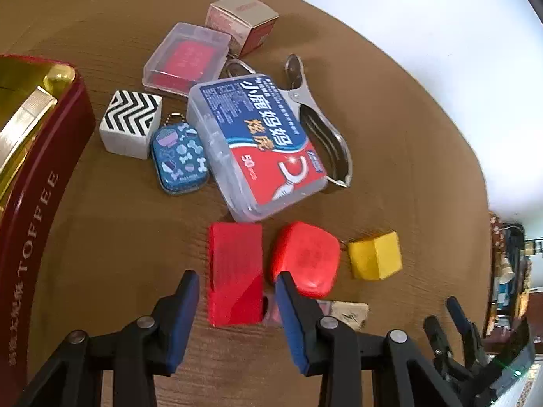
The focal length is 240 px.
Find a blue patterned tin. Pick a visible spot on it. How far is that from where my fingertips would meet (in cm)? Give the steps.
Where the fingertips would meet: at (236, 272), depth ≈ 13.1 cm
Blue patterned tin: at (178, 160), depth ≈ 13.0 cm
Forward = object depth − fingertip depth = 13.0 − 13.1 = -0.1 cm
Right of the fingertips ≈ -3.2 cm
Down from the fingertips ≈ -6.3 cm
Total distance = √(forward² + right² + down²) = √((-0.1)² + (-3.2)² + (-6.3)²) = 7.1 cm
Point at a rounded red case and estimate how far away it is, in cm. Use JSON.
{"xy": [307, 259], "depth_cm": 14.4}
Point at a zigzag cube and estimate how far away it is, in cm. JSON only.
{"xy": [132, 123], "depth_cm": 11.7}
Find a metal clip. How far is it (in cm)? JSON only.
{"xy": [319, 127], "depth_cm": 17.7}
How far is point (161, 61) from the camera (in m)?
0.135
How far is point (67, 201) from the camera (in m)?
0.118
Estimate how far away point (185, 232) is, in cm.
13.8
